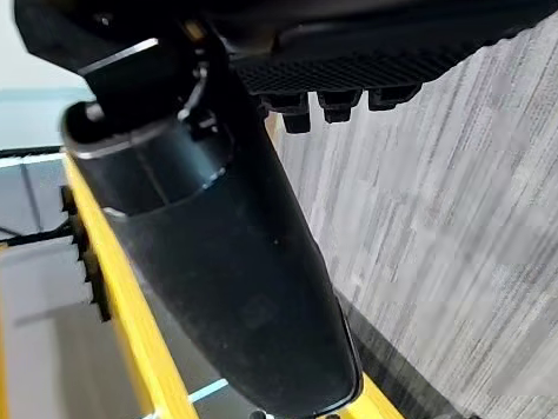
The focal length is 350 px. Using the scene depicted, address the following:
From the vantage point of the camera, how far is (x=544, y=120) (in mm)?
589

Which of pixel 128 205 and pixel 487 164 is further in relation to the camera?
pixel 487 164

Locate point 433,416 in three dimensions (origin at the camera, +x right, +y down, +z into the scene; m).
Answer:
(0.394, 0.526, 0.869)

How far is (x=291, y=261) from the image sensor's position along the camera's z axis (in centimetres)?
8.0

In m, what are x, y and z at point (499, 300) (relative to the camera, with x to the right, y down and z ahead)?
(0.452, 0.187, 0.695)

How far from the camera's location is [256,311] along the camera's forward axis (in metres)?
0.08

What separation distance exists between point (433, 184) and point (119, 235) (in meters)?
0.83

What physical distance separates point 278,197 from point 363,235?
0.97 metres

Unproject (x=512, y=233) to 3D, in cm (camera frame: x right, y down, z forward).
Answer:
(45.2, 4.7, 65.9)

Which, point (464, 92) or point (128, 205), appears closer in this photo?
point (128, 205)

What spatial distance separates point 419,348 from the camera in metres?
0.89

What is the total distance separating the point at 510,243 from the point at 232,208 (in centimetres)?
75.5

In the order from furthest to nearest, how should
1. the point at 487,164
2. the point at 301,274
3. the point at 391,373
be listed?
1. the point at 391,373
2. the point at 487,164
3. the point at 301,274

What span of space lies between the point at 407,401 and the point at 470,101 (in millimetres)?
781

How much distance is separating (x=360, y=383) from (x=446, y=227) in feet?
2.51

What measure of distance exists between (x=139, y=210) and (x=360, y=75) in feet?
0.16

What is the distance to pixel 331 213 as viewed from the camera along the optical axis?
112.5 cm

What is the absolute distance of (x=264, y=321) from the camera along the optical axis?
0.08 metres

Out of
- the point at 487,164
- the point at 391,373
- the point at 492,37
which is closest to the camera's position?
the point at 492,37

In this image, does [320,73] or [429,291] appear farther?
[429,291]

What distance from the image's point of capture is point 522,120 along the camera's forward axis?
619 mm

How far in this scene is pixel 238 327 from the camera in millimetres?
79

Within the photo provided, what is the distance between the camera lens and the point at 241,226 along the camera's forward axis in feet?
0.23
